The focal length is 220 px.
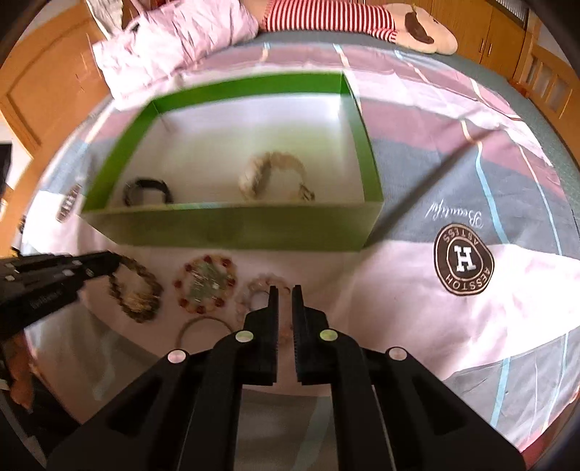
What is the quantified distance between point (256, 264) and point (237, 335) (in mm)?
115

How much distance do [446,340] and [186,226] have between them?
0.239 m

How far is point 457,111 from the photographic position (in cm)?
29.4

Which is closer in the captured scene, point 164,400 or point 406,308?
point 164,400

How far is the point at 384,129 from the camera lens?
0.262 metres

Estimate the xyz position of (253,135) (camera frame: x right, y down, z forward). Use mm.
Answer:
(-44, -133, 271)

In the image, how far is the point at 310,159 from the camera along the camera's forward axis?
0.797 feet

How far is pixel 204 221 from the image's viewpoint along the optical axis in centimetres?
15.4

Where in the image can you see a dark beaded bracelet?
(137, 290)

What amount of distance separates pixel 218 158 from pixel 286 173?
0.091 m

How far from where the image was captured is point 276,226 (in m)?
0.155

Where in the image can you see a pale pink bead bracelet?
(257, 286)

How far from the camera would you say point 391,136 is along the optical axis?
0.841 ft

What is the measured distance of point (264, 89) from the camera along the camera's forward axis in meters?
0.242

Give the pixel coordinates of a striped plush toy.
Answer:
(363, 17)

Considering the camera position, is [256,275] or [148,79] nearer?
[256,275]

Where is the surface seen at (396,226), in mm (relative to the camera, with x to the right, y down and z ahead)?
(101, -9, 188)

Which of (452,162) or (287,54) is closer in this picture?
(452,162)

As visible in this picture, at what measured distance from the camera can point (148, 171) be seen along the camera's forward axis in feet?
0.865

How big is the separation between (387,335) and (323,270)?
0.257 ft

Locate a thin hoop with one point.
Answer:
(203, 326)
